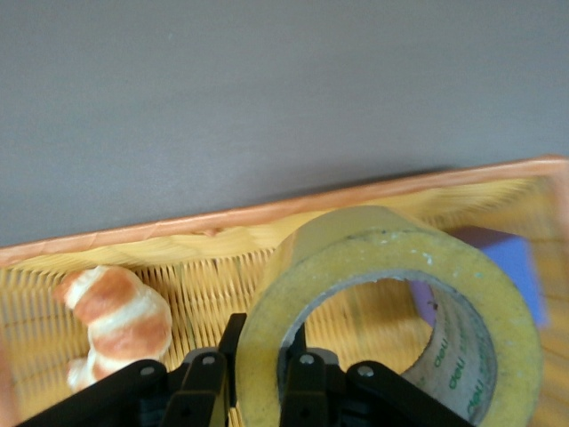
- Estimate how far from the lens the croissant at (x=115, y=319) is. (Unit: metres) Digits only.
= 0.23
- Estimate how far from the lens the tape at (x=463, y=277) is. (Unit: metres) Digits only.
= 0.11
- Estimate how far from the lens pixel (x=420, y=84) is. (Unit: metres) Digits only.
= 0.27
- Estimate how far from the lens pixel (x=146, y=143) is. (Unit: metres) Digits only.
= 0.27
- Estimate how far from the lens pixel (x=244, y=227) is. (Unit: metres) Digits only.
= 0.22
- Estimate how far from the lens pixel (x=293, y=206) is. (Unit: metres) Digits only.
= 0.21
